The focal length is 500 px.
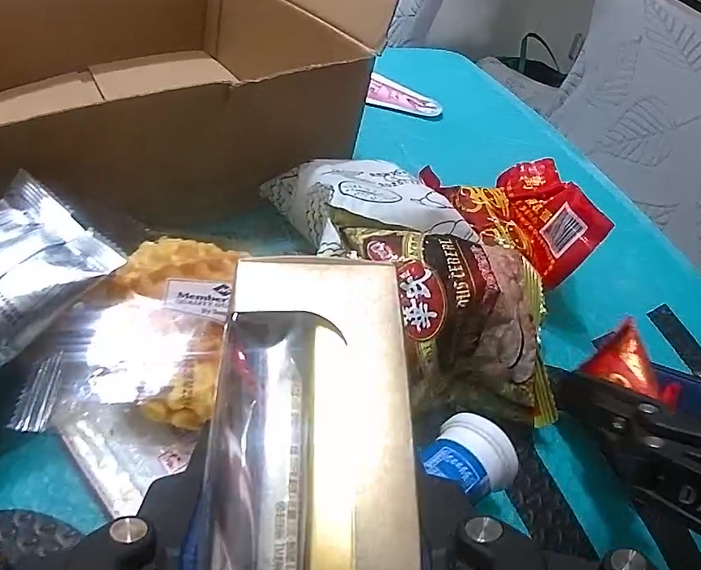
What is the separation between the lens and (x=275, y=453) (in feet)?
0.257

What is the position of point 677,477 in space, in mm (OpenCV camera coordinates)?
(97, 54, 114)

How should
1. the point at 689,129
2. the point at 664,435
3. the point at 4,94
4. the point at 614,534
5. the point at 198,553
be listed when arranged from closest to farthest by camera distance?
the point at 198,553 → the point at 664,435 → the point at 614,534 → the point at 4,94 → the point at 689,129

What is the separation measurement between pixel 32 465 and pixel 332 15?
0.273m

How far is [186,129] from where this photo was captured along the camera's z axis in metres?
0.196

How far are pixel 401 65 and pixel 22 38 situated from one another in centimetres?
34.1

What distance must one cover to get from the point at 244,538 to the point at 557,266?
8.21 inches

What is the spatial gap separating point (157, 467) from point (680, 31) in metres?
0.777

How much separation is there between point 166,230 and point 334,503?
194 millimetres

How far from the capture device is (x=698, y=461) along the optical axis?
0.116m

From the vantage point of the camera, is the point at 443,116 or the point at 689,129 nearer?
the point at 443,116

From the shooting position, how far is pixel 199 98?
0.188 metres

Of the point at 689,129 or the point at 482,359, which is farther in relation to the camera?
the point at 689,129

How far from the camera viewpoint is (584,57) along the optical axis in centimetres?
61.8

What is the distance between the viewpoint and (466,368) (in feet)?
0.604

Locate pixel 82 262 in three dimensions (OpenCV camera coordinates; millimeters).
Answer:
(-88, -8, 147)

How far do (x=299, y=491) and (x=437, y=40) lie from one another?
2.239 m

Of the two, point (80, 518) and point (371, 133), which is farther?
point (371, 133)

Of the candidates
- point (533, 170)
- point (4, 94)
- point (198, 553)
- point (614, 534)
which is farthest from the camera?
point (4, 94)

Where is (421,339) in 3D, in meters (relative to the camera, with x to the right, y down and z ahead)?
(0.023, 0.018, 0.161)

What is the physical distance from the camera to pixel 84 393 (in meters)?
0.141

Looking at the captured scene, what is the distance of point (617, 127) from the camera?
1.941 ft

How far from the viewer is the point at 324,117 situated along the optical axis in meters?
0.245
